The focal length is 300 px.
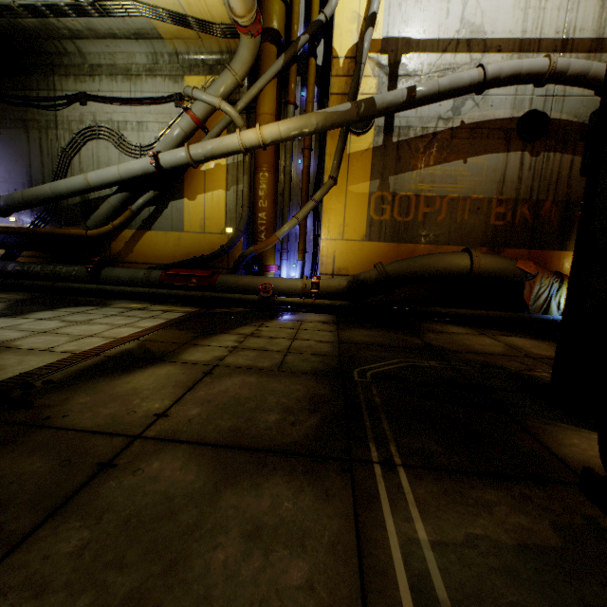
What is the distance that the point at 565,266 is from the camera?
28.5 feet

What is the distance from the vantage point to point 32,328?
479 centimetres

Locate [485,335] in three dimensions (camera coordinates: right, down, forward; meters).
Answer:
(3.69, 0.65, 6.17)

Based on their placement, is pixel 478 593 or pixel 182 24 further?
pixel 182 24

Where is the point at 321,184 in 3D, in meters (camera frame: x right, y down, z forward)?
(0.57, -3.69, 9.40)

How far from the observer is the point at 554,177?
8391 mm

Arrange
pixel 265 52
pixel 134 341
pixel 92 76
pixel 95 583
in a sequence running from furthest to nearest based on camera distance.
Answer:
pixel 92 76
pixel 265 52
pixel 134 341
pixel 95 583

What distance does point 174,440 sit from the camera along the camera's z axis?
2.14 metres

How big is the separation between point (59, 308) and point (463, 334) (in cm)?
843

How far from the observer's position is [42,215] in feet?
32.2

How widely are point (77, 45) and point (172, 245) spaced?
620 cm

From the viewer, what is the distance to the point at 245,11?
21.8 ft

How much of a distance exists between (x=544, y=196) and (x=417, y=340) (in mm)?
6659

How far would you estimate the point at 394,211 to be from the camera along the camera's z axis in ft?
29.2

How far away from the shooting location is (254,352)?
4.22m

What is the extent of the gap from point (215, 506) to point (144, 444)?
798mm

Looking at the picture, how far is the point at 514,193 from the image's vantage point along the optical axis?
336 inches

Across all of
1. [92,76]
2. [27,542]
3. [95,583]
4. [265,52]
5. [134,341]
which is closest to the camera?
[95,583]

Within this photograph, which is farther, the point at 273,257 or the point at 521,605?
the point at 273,257

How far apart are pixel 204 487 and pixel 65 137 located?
475 inches

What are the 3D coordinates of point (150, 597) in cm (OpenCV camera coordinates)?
(-59, 112, 116)

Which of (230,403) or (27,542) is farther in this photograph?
(230,403)

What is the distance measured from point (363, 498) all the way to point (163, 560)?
1.02m
